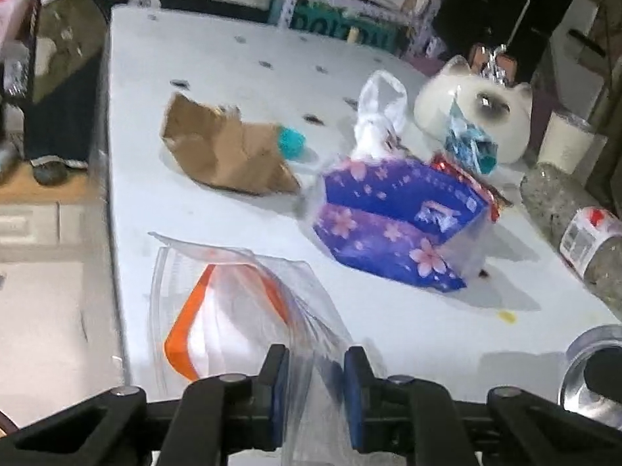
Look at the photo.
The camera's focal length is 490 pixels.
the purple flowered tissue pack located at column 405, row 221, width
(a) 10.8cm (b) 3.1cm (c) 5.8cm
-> a
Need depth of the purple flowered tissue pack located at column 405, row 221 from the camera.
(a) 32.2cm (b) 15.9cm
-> a
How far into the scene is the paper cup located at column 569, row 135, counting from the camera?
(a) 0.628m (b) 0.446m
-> a
